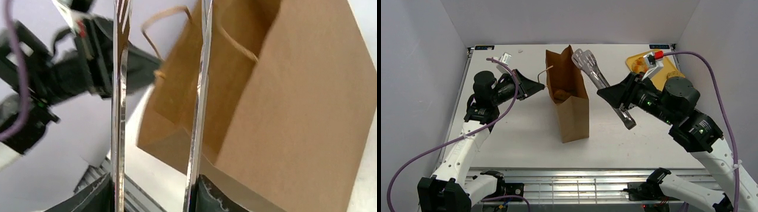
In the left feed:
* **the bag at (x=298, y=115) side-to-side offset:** right: 13.3 centimetres
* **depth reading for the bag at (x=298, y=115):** 27.5 centimetres
